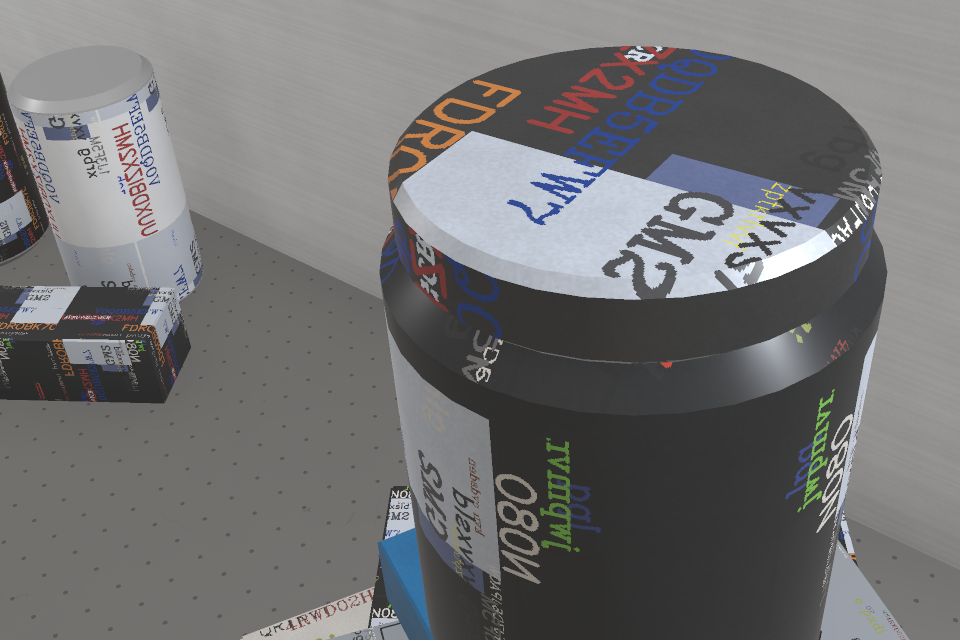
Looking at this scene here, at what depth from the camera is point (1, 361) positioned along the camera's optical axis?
1.708ft

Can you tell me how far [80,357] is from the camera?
51.4 cm

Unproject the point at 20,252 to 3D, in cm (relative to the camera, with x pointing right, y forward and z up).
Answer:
(-25.1, 62.7, 3.7)

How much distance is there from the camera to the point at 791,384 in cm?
16.7

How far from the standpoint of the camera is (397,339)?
0.188m

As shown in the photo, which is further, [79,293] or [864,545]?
[79,293]

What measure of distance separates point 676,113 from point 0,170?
500 mm

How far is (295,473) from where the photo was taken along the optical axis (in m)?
0.486

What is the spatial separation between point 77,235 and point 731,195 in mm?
441

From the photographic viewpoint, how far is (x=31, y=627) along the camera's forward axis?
0.430 m

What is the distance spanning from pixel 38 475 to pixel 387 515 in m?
0.191

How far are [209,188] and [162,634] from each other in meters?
0.285

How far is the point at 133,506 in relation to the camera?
47.7cm

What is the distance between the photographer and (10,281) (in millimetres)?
615

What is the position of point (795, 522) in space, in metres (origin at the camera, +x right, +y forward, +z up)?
(0.052, 0.188, -0.033)

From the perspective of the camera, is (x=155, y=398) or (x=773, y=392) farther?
(x=155, y=398)

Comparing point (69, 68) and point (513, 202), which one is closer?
point (513, 202)
